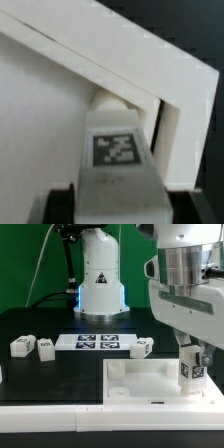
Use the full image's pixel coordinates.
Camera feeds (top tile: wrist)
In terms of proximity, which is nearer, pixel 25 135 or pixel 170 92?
pixel 170 92

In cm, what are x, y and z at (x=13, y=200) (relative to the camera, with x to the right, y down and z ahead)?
(-7.8, 3.9, 16.2)

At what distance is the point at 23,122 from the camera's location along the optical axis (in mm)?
155

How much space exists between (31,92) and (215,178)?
150mm

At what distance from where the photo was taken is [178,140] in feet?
0.435

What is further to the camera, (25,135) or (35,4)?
(25,135)

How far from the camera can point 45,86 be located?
0.499 ft

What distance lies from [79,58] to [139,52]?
0.036m

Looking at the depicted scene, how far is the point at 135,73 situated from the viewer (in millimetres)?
126

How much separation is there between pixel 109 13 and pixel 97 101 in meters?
0.036

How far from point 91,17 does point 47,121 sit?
0.206 feet

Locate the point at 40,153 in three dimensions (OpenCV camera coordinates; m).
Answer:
(-0.056, 0.018, 0.159)

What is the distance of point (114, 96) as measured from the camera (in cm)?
13.6

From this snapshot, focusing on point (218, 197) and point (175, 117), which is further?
point (218, 197)

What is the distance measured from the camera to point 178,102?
0.130 metres

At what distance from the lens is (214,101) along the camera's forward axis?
0.533 feet

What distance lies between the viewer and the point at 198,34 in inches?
6.09
